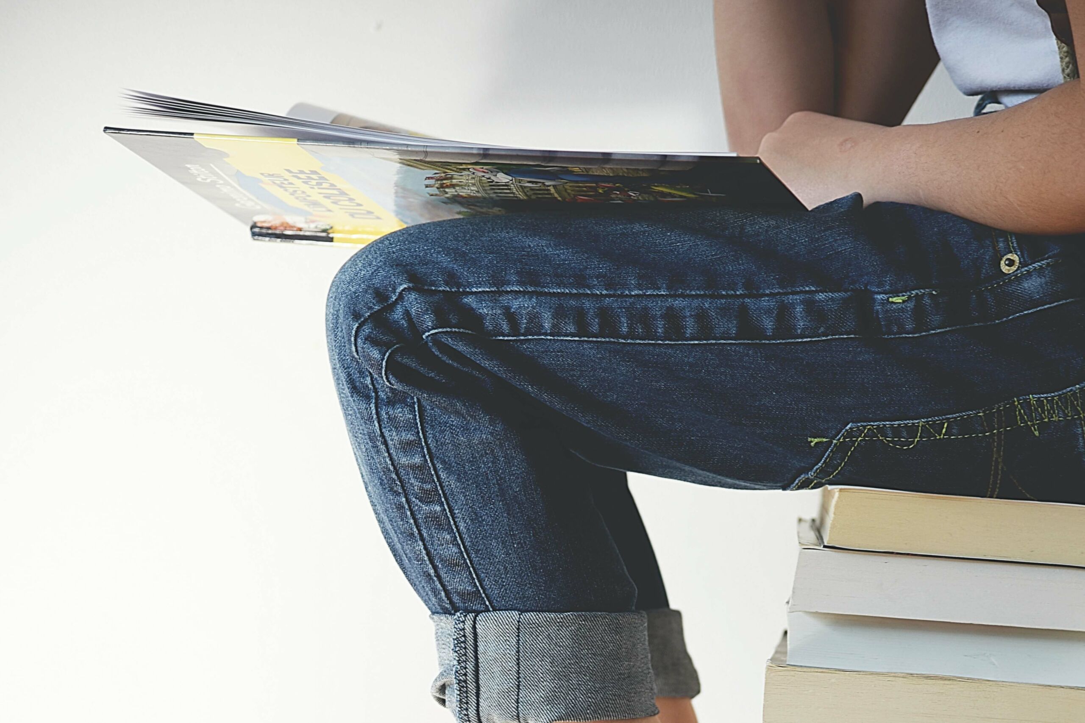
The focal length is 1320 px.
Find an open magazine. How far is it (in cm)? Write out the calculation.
Location: (408, 173)
Opposite edges: (104, 129), (799, 205)
Apparent span = sqrt((799 - 104)**2 + (205 - 129)**2) = 699 px
Actual span ~ 39.0 cm
Distance = focal length * actual span / apparent span = 1320 * 39.0 / 699 = 73.6 cm
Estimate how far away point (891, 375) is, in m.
0.654
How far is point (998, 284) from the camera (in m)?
0.637
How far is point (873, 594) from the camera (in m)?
0.723
